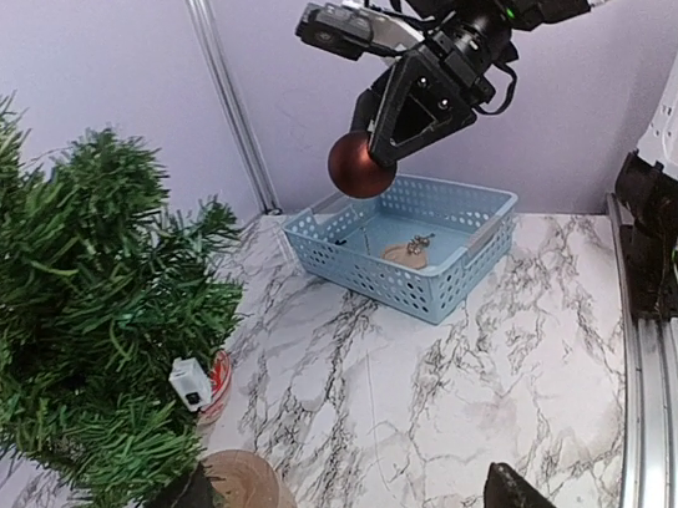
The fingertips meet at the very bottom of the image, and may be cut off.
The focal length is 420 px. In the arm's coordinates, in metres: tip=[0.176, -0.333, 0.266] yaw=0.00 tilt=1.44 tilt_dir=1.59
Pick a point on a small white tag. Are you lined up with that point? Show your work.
Small white tag: pixel (190, 384)
Spot straight below the gripper: below the image
Error right in the image: about -0.095 m
Error up in the image: about 0.095 m
Image right, in the arm's axes = (cos(yaw), sin(yaw)) = (cos(0.00), sin(0.00)) = (1.000, 0.000)
Image up, in the arm's axes = (-sin(yaw), cos(yaw)) = (0.000, 1.000)
Move = error right * image right + error up * image up = -0.095 * (1.000, 0.000) + 0.095 * (0.000, 1.000) = (-0.095, 0.095) m
Target = tip + move = (0.176, -0.333) + (-0.095, 0.095) = (0.081, -0.238) m
Length of the move = sqrt((-0.095)^2 + 0.095^2) = 0.134 m
Lined up (within 0.02 m)? 0.134 >= 0.02, so no
